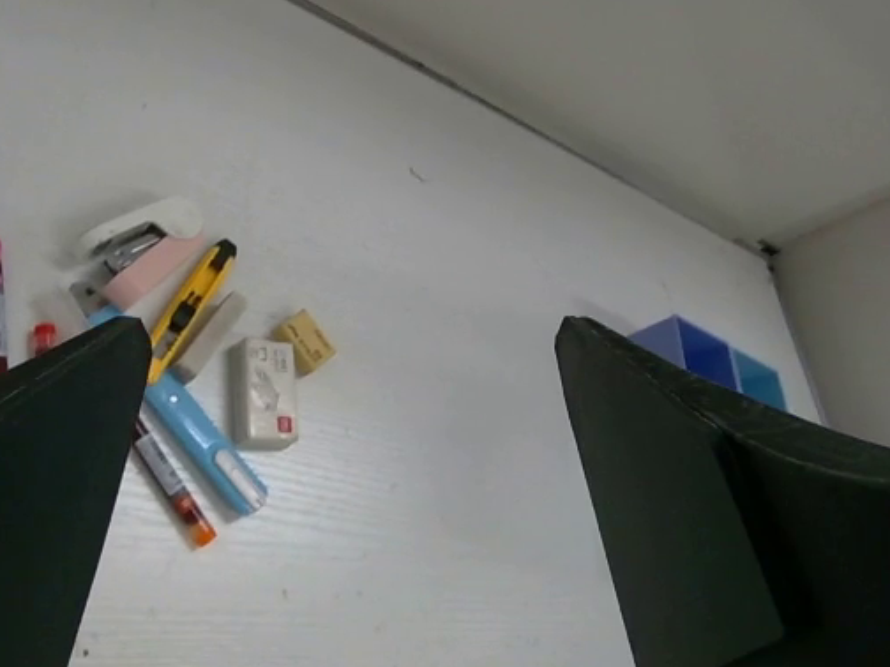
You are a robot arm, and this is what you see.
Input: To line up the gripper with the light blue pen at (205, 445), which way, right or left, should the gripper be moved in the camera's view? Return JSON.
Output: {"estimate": "left"}
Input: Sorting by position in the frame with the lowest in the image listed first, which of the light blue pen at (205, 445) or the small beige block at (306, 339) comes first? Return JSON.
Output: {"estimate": "the light blue pen"}
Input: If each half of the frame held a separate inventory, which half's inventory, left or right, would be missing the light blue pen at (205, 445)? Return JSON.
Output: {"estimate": "right"}
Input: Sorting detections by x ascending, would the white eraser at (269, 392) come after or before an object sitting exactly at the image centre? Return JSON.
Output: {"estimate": "before"}
